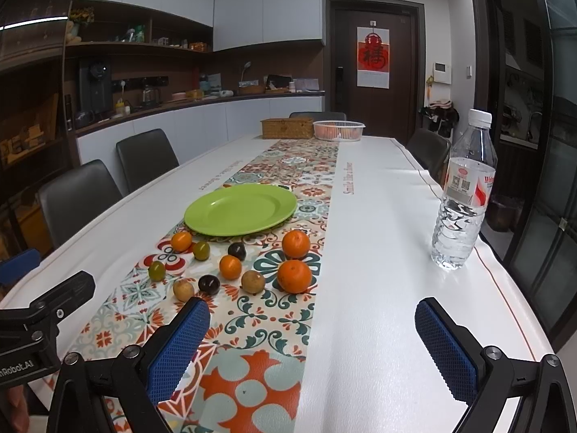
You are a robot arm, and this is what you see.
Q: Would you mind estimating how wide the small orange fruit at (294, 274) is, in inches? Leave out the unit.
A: 1.6
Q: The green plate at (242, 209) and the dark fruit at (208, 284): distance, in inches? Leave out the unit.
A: 9.1
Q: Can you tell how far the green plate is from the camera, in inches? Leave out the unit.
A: 19.0
